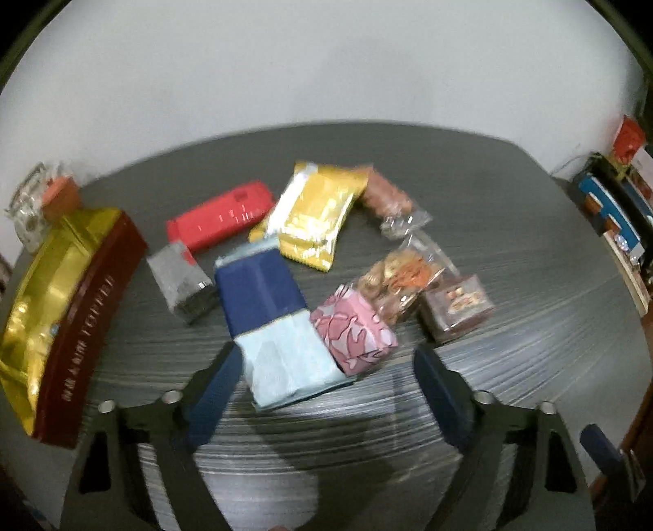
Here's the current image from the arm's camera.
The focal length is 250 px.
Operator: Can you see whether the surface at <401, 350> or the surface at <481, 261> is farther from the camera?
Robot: the surface at <481, 261>
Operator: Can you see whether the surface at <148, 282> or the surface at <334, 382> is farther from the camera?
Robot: the surface at <148, 282>
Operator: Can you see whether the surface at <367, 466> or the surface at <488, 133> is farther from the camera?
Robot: the surface at <488, 133>
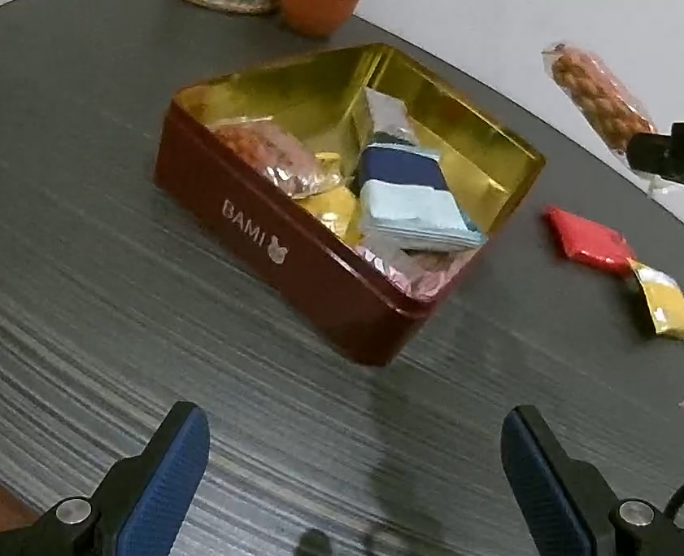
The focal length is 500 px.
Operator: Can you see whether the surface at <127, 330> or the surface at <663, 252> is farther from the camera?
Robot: the surface at <663, 252>
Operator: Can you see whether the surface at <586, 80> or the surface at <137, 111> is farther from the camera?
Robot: the surface at <137, 111>
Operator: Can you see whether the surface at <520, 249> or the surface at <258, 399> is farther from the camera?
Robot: the surface at <520, 249>
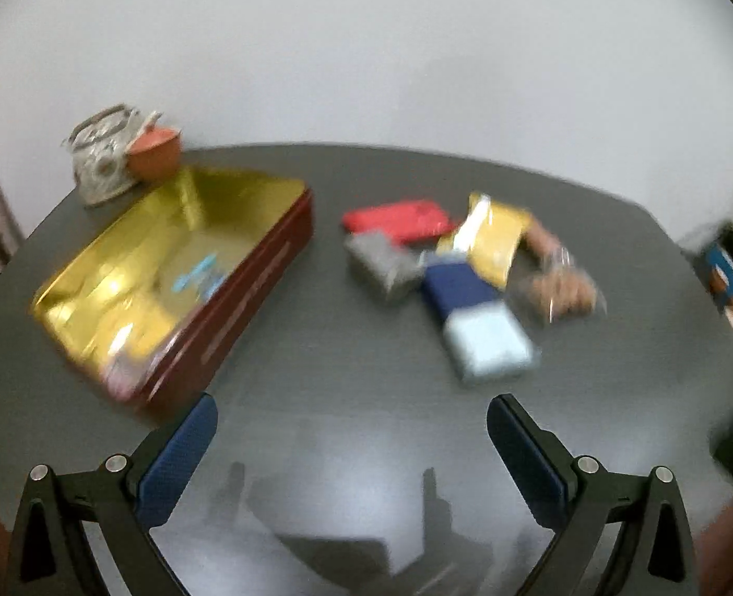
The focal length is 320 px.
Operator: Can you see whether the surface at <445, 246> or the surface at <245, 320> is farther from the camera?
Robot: the surface at <445, 246>
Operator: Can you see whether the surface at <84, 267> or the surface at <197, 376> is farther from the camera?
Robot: the surface at <84, 267>
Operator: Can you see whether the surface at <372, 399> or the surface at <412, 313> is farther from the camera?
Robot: the surface at <412, 313>
